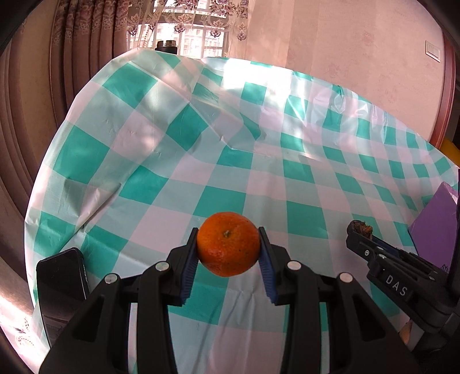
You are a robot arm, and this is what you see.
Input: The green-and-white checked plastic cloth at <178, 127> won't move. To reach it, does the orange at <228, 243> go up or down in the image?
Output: up
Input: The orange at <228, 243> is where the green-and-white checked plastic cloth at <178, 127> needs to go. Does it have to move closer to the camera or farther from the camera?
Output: closer
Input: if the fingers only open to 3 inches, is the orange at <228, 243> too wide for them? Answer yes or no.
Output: No
